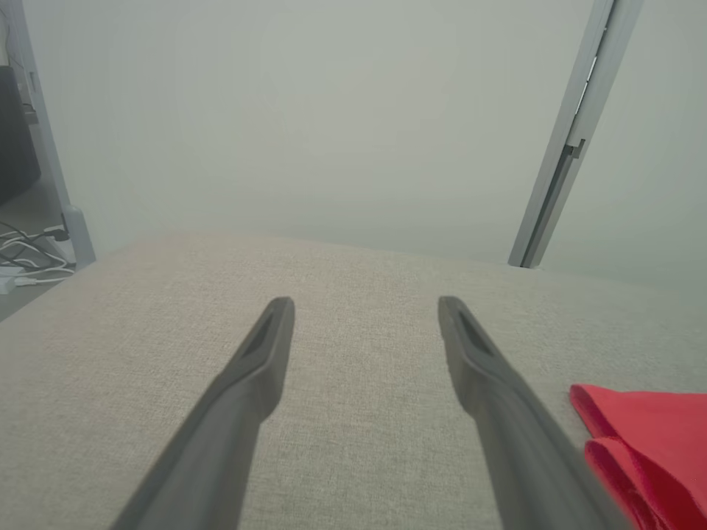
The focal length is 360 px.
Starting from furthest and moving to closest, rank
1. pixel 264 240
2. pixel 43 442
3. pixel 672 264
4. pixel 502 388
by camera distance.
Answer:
pixel 672 264 > pixel 264 240 > pixel 43 442 > pixel 502 388

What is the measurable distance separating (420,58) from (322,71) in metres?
0.164

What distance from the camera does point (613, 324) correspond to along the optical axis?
330 millimetres

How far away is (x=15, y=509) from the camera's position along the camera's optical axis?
16.6 cm

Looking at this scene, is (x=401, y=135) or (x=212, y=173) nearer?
(x=401, y=135)

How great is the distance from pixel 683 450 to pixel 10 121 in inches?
80.24

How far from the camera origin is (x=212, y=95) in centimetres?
66.1

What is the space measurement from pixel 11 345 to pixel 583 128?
80.5 cm

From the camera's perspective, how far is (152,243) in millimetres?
427

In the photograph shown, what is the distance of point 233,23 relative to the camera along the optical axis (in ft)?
1.992

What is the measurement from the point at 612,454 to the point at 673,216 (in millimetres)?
702

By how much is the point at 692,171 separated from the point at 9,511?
95.3cm

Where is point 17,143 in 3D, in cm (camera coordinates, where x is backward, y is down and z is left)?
(-144.0, -47.8, 131.3)

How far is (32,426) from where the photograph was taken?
0.204 metres

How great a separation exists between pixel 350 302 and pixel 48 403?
8.61 inches

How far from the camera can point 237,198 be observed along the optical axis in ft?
2.432

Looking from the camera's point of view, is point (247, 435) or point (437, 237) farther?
point (437, 237)

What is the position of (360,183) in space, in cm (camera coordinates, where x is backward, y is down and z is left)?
(-70.0, -15.4, -1.4)

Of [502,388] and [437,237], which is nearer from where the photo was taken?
[502,388]

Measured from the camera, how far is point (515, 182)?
66.7 cm

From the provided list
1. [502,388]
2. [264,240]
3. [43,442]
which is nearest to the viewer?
[502,388]

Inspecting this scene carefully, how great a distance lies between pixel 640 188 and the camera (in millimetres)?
645

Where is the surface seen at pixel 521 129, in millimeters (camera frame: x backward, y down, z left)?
(-626, -238, -293)
